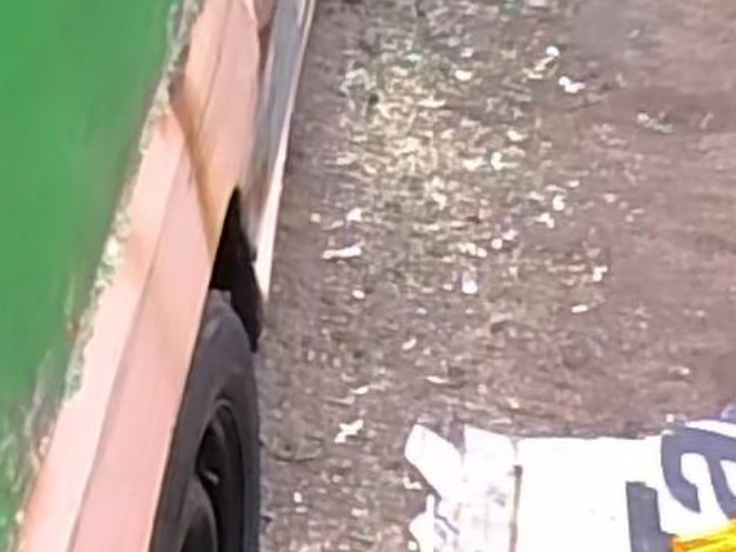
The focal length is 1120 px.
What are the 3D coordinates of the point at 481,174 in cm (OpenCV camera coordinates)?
(16.7, -14.9, 165.5)

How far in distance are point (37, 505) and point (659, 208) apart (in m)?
1.280

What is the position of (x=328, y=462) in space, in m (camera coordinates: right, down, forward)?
(-0.048, 0.222, 1.330)

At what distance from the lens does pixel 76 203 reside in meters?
0.879

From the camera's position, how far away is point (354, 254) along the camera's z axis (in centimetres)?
154.8

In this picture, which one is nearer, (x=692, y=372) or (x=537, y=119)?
(x=692, y=372)

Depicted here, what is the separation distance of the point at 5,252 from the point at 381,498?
56.7cm

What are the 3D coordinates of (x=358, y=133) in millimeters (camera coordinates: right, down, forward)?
(-15, -220, 1728)

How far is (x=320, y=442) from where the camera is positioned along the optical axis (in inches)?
53.14

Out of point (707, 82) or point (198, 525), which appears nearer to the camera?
point (198, 525)

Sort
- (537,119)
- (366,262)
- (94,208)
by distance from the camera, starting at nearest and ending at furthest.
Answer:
(94,208) → (366,262) → (537,119)

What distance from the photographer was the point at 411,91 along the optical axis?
1772 millimetres

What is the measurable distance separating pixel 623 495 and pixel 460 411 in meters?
0.621

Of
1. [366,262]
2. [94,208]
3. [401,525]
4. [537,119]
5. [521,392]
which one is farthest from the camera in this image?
[537,119]

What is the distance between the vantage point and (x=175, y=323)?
620mm

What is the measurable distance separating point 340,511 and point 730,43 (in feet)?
3.310

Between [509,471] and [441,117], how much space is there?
41.07 inches

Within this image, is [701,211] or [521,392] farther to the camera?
[701,211]

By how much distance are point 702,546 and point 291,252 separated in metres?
0.896

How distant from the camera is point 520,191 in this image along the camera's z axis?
5.292 feet

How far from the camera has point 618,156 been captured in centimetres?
164.9

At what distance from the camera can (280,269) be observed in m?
1.511

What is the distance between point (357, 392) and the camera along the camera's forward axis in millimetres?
1396
